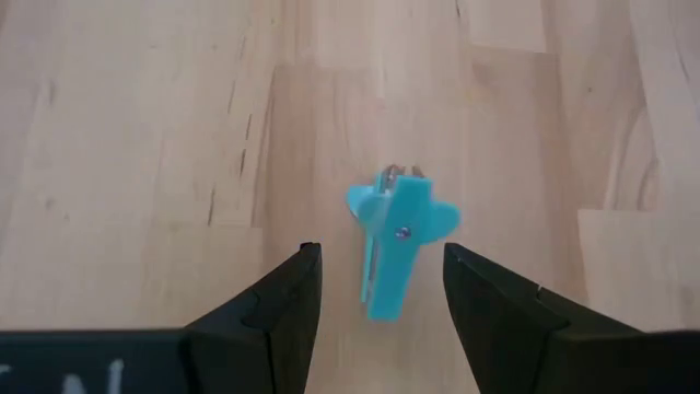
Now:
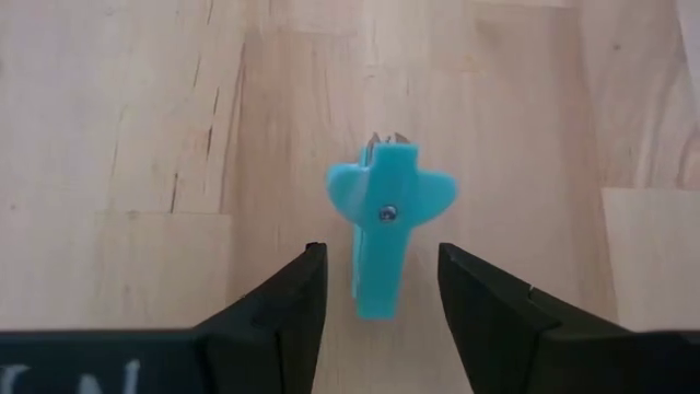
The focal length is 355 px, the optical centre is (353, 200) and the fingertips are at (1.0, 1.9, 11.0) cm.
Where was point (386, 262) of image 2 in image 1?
[400, 269]
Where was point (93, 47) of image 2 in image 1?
[138, 76]
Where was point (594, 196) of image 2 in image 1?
[571, 215]
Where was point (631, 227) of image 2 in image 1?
[601, 242]
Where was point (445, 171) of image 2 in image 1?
[452, 201]
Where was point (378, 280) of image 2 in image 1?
[392, 284]
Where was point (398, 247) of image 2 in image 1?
[409, 259]
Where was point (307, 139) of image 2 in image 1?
[328, 161]
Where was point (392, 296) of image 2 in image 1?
[400, 299]
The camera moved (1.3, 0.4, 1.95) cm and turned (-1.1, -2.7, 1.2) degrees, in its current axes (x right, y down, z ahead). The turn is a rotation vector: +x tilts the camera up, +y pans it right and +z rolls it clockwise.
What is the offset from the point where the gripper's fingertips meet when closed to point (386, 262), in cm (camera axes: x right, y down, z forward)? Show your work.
Match in image 1: (400, 269)
Lens distortion: small
Corrected for the turn = (400, 269) rotated by (1.1, 2.7, -1.2) degrees = (418, 261)
Parallax in x = 418 - 386 = 32 px
Pixels from centre = 418 - 353 = 65 px
Depth = (focal length × move right - pixels from centre × move ahead) / parallax = (355 × 1.3 - 65 × 1.95) / 32 = (461.5 - 126.75) / 32 = 334.75 / 32 = 10.5 cm
Right of the camera = (x - centre x) × depth / focal length = (386 - 353) × 10.5 / 355 = 1.0 cm
Down from the camera = (y - centre y) × depth / focal length = (262 - 200) × 10.5 / 355 = 1.8 cm
Offset = (right, down, depth) - fingertips = (1.0, 1.8, 10.5) - (1.0, 1.9, 11.0) = (0.0, -0.1, -0.5) cm
Between the fingers? yes
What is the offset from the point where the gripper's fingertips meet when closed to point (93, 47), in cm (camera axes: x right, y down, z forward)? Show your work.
Match in image 1: (138, 76)
Lens distortion: small
Corrected for the turn = (138, 76) rotated by (1.1, 2.7, -1.2) degrees = (156, 76)
Parallax in x = 156 - 93 = 63 px
Pixels from centre = 156 - 353 = -197 px
Depth = (focal length × move right - pixels from centre × move ahead) / parallax = (355 × 1.3 - (-197) × 1.95) / 63 = (461.5 - (-384.15)) / 63 = 845.65 / 63 = 13.4 cm
Right of the camera = (x - centre x) × depth / focal length = (93 - 353) × 13.4 / 355 = -9.8 cm
Down from the camera = (y - centre y) × depth / focal length = (47 - 200) × 13.4 / 355 = -5.8 cm
Offset = (right, down, depth) - fingertips = (-9.8, -5.8, 13.4) - (1.0, 1.9, 11.0) = (-10.8, -7.7, 2.4) cm
Between the fingers? no
